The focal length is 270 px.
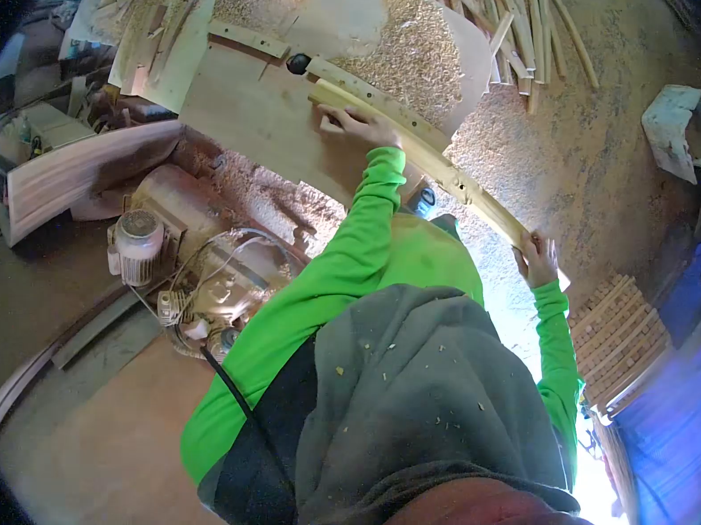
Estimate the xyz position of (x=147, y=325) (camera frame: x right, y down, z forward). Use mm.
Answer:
(-826, 252, 857)

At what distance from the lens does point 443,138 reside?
17.00 inches

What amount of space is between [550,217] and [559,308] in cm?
106.8

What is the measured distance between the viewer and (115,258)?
72.2 cm

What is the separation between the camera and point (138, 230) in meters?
0.701

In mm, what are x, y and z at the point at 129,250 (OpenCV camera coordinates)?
(-746, -41, 693)

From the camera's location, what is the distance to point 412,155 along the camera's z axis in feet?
1.380

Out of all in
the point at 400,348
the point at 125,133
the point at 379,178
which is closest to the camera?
the point at 400,348

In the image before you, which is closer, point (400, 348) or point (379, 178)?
point (400, 348)

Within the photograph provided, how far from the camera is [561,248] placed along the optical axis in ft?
4.063

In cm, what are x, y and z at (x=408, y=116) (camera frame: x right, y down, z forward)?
(9.8, -25.4, 41.7)

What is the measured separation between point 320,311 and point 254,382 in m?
0.110

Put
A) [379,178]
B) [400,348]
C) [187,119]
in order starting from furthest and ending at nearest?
1. [187,119]
2. [379,178]
3. [400,348]

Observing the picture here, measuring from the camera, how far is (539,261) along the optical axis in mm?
432

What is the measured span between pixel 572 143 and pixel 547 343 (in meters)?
1.211

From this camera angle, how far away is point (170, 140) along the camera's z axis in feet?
3.856

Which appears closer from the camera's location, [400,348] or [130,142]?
[400,348]

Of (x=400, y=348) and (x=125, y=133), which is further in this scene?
(x=125, y=133)

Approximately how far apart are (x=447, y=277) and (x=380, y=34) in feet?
1.452

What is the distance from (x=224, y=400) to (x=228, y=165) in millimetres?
1460

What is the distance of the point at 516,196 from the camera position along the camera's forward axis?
117.1 centimetres

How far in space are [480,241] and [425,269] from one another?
1.091 m

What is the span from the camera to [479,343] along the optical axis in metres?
0.215
